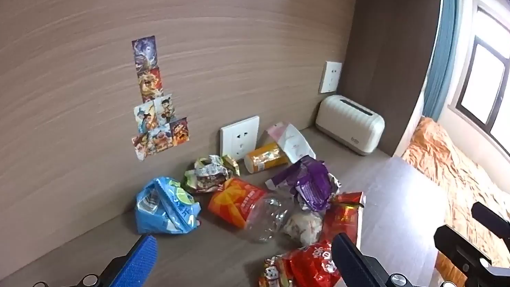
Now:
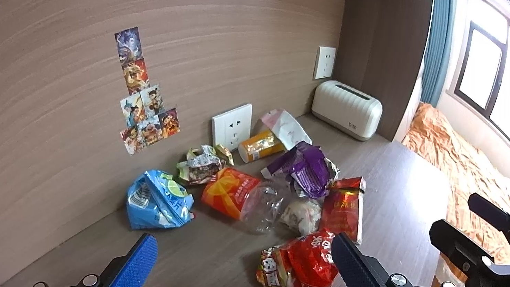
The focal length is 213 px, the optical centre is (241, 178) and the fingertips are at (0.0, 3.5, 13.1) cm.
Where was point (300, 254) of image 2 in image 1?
[301, 264]
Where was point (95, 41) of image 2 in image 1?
[113, 46]
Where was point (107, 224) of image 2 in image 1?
[113, 226]
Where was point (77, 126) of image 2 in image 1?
[90, 129]
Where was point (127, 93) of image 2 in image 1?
[140, 101]
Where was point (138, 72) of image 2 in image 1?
[153, 80]
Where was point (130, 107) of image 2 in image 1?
[143, 114]
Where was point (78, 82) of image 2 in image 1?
[94, 86]
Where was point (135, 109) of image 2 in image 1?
[147, 117]
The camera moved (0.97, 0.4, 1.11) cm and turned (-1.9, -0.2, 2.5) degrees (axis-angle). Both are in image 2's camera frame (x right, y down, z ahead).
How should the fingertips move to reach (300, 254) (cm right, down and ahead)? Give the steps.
Match in image 1: (301, 264)
Lens distortion: small
Corrected for the turn = (301, 264) rotated by (1.9, 0.2, -2.5) degrees = (305, 253)
Shift in x = 305 - 300 = 5 px, too small to triangulate
Depth: about 20.4 cm
Right of the camera: about 6.1 cm
Down from the camera: about 7.9 cm
From the fingertips = (right, down, depth) - fingertips = (6.1, 7.9, 20.4) - (0.0, 3.5, 13.1) = (6.1, 4.4, 7.3) cm
Would the fingertips close on that exact spot? no
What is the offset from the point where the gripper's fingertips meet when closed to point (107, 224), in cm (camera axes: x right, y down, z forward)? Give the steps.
Match in image 1: (113, 226)
Lens distortion: too large to triangulate
Depth: about 26.7 cm
Right of the camera: about -20.1 cm
Down from the camera: about 6.8 cm
From the fingertips = (right, down, depth) - fingertips = (-20.1, 6.8, 26.7) - (0.0, 3.5, 13.1) = (-20.1, 3.3, 13.6) cm
Would the fingertips close on that exact spot? no
